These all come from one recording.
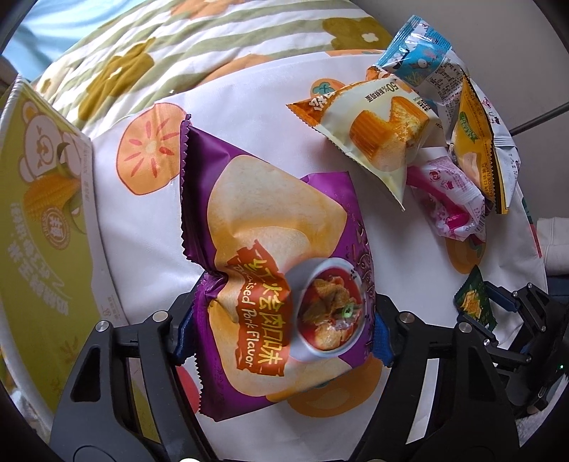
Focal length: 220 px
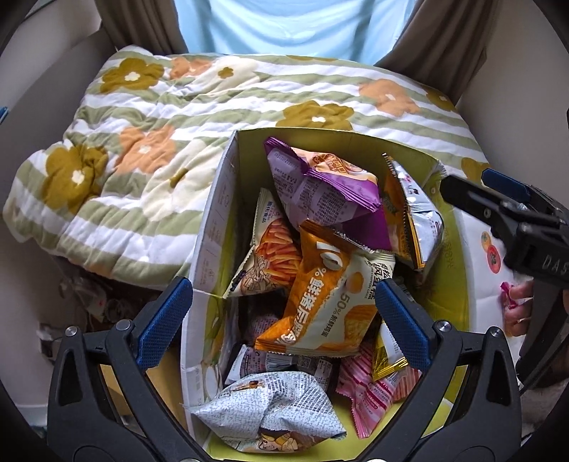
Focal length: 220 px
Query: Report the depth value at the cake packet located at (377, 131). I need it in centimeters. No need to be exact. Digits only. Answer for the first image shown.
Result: 12
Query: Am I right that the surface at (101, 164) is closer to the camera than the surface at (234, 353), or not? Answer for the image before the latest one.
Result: No
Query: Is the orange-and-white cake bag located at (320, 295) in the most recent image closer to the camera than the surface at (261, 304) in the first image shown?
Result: No
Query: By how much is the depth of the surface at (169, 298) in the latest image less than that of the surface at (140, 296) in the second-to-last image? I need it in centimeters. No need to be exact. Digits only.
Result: 4
